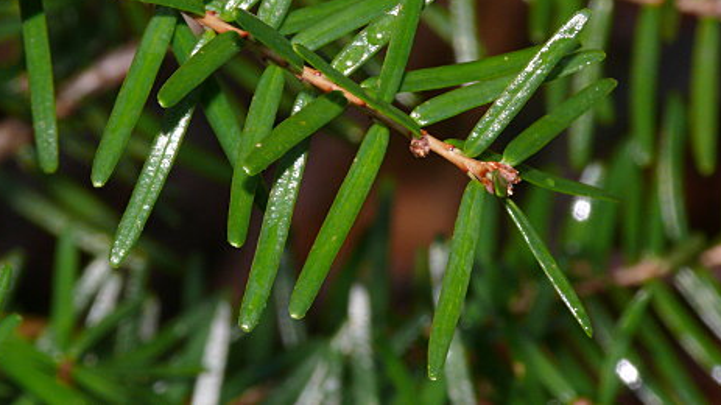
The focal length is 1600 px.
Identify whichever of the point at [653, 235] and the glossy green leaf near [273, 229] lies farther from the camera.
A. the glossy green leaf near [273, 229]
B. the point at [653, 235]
B.
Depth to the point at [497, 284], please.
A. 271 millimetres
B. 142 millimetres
B.
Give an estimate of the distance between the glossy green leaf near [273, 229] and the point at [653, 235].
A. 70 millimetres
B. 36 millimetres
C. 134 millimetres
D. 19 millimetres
A.
